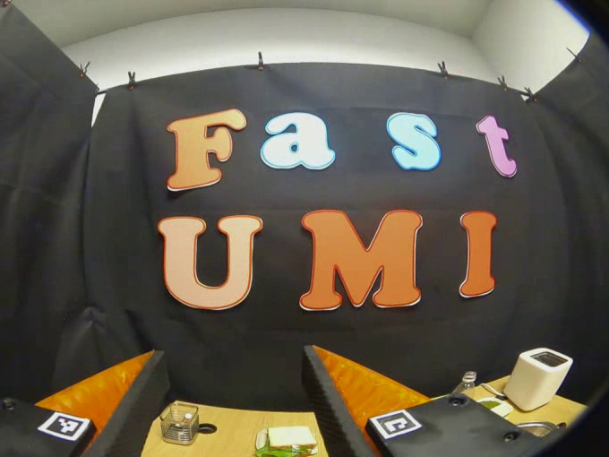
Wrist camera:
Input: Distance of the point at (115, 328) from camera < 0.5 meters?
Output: No.
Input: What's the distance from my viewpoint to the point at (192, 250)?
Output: About 0.795 meters.
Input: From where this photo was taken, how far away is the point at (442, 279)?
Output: About 0.784 meters.
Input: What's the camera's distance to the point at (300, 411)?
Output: About 0.734 meters.
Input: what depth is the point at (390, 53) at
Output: About 1.879 meters.
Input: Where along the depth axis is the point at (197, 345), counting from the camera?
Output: About 0.763 meters.
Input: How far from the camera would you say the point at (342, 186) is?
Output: About 0.824 meters.
